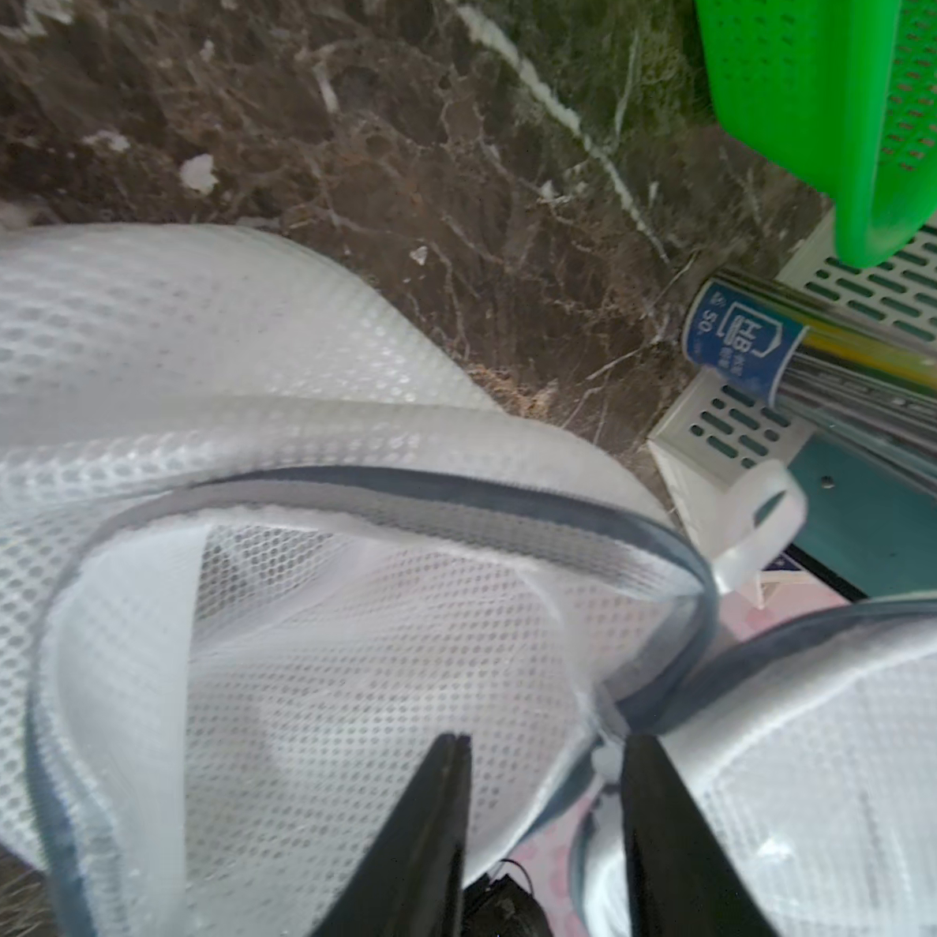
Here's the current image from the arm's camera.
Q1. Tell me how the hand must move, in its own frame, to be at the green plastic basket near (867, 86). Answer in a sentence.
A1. In the end effector's own frame, reaching the green plastic basket near (867, 86) takes a move of 9.5 centimeters to the right, 11.0 centimeters up and 12.4 centimeters forward.

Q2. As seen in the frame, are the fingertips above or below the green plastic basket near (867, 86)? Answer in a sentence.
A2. In the frame, the fingertips are below the green plastic basket near (867, 86).

